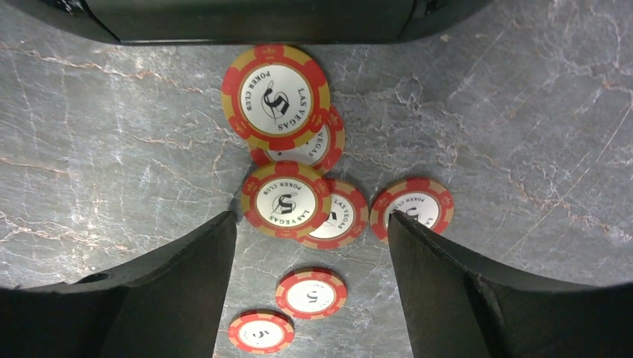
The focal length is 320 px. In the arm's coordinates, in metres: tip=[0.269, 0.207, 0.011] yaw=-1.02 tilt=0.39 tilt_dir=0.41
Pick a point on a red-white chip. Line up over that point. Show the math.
Red-white chip: at (418, 197)
Where the gripper would land: (311, 216)
Gap right in the image ≈ 0.049 m
Gap up in the image ≈ 0.009 m
Image right, in the arm's axes = (cos(yaw), sin(yaw)) = (cos(-1.02), sin(-1.02)) = (0.523, -0.852)
Image up, in the arm's axes = (-sin(yaw), cos(yaw)) = (0.852, 0.523)
Move = gap right × image right + gap up × image up = 0.049 × (0.523, -0.852) + 0.009 × (0.852, 0.523) = (0.033, -0.037) m
New position = tip + move = (0.269, 0.207) + (0.033, -0.037) = (0.302, 0.170) m
Length of the move = √(0.033² + (-0.037)²) = 0.050 m
Lined up before moving (within 0.02 m)? 0.050 ≥ 0.02, so no
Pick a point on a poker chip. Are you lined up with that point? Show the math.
Poker chip: at (275, 89)
Where the gripper would land: (311, 216)
Gap right in the image ≈ -0.013 m
Gap up in the image ≈ 0.059 m
Image right, in the arm's axes = (cos(yaw), sin(yaw)) = (cos(-1.02), sin(-1.02)) = (0.523, -0.852)
Image up, in the arm's axes = (-sin(yaw), cos(yaw)) = (0.852, 0.523)
Move = gap right × image right + gap up × image up = -0.013 × (0.523, -0.852) + 0.059 × (0.852, 0.523) = (0.043, 0.042) m
New position = tip + move = (0.269, 0.207) + (0.043, 0.042) = (0.312, 0.249) m
Length of the move = √(0.043² + 0.042²) = 0.060 m
Lined up (within 0.02 m)? 0.060 ≥ 0.02, so no
